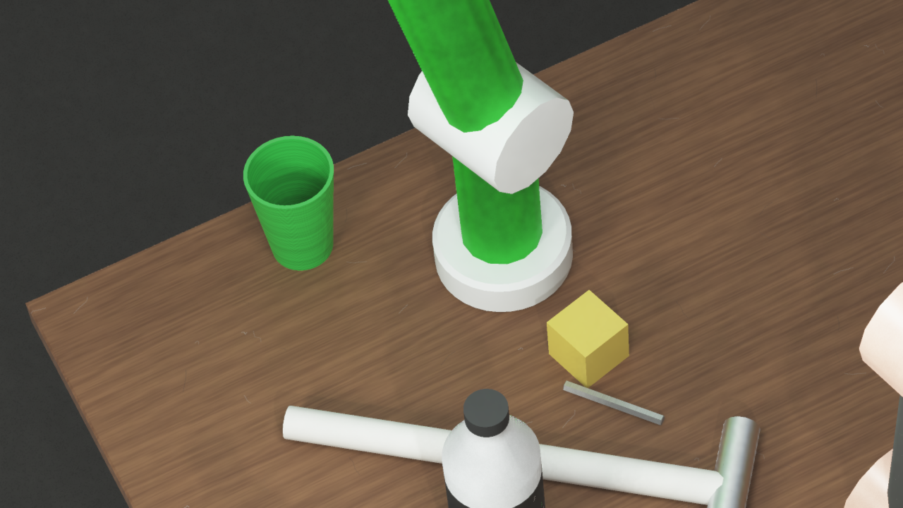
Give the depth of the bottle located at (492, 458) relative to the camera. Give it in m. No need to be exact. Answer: ~1.9 m.
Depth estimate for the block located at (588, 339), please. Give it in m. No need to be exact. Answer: ~2.1 m.
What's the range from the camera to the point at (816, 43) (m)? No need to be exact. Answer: ~2.3 m.
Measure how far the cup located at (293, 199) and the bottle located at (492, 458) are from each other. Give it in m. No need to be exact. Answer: ~0.4 m.
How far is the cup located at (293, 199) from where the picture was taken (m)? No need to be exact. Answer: ~2.2 m.
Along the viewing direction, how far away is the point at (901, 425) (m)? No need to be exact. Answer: ~1.7 m.
